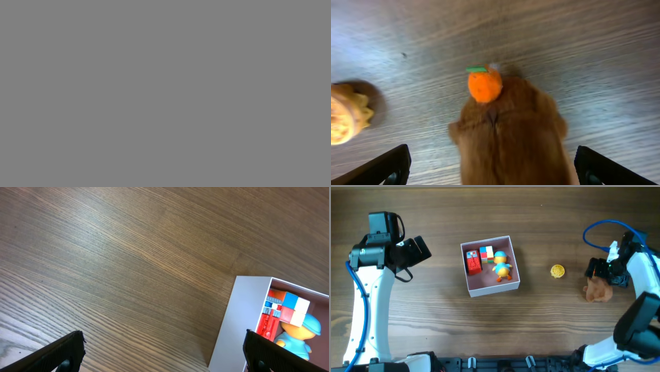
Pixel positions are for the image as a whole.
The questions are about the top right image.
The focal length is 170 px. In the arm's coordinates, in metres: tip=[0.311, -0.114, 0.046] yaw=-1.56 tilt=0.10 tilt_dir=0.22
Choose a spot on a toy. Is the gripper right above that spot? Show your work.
Toy: at (511, 139)
Spot straight below the gripper: (493, 153)
Gap right in the picture ≈ 0.009 m
Gap up in the picture ≈ 0.012 m
Picture right, in the arm's axes = (cos(yaw), sin(yaw)) = (cos(-1.56), sin(-1.56)) = (0.011, -1.000)
Picture up, in the arm's axes = (-sin(yaw), cos(yaw)) = (1.000, 0.011)
Move = gap right × picture right + gap up × picture up = 0.009 × (0.011, -1.000) + 0.012 × (1.000, 0.011) = (0.012, -0.009) m
Goal = tip + move = (0.311, -0.114) + (0.012, -0.009) = (0.323, -0.123) m
Length of the move = √(0.012² + (-0.009)²) = 0.015 m
Lined up (within 0.02 m)? 0.015 < 0.02, so yes
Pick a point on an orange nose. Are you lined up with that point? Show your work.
Orange nose: at (484, 86)
Spot straight below the gripper: (493, 153)
Gap right in the picture ≈ -0.006 m
Gap up in the picture ≈ 0.035 m
Picture right, in the arm's axes = (cos(yaw), sin(yaw)) = (cos(-1.56), sin(-1.56)) = (0.011, -1.000)
Picture up, in the arm's axes = (-sin(yaw), cos(yaw)) = (1.000, 0.011)
Move = gap right × picture right + gap up × picture up = -0.006 × (0.011, -1.000) + 0.035 × (1.000, 0.011) = (0.035, 0.006) m
Goal = tip + move = (0.311, -0.114) + (0.035, 0.006) = (0.346, -0.108) m
Length of the move = √(0.035² + 0.006²) = 0.036 m
Lined up (within 0.02 m)? 0.036 ≥ 0.02, so no
